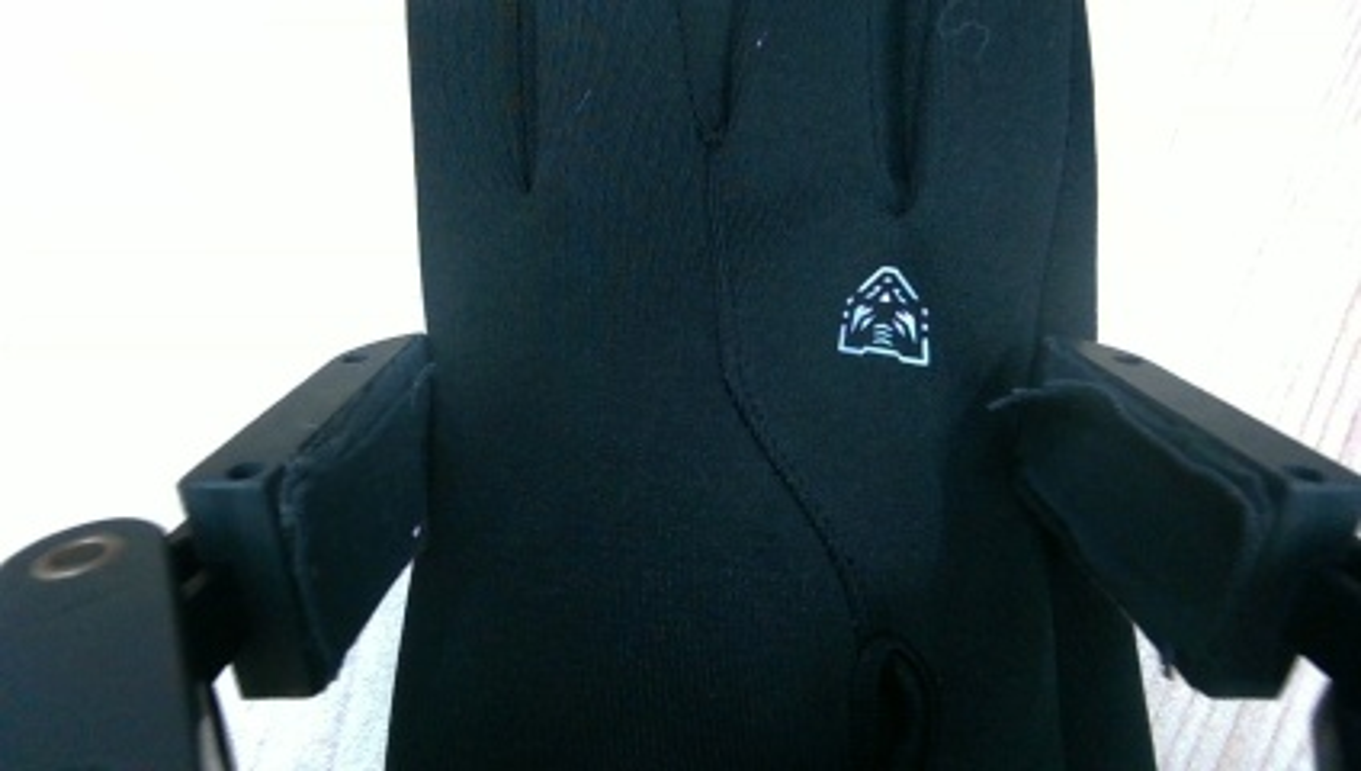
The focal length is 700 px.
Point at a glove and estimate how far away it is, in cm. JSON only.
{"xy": [759, 191], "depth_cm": 9.7}
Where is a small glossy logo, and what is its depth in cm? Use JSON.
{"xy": [887, 316], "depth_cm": 9.6}
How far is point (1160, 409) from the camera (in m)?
0.074
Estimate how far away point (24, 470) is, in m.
0.109
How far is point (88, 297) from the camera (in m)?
0.115
